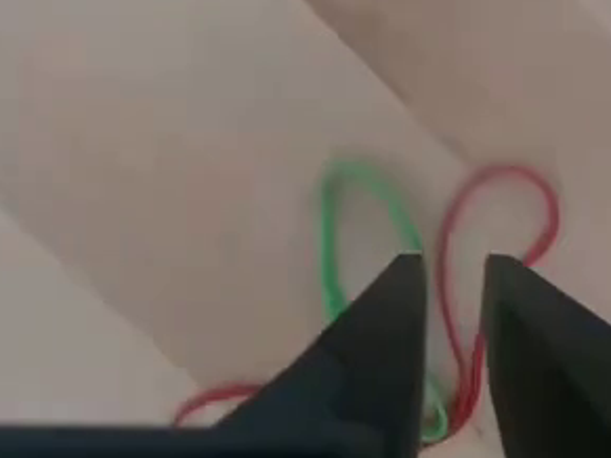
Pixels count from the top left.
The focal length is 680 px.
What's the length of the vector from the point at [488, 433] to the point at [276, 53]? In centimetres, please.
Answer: 11.9
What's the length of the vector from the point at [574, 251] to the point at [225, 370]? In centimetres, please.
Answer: 10.0
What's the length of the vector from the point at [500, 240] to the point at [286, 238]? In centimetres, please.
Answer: 5.6
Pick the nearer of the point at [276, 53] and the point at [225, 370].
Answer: point at [276, 53]
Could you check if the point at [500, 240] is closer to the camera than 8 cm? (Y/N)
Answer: N
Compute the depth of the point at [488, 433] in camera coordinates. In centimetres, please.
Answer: 19.2
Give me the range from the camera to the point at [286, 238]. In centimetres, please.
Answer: 18.2
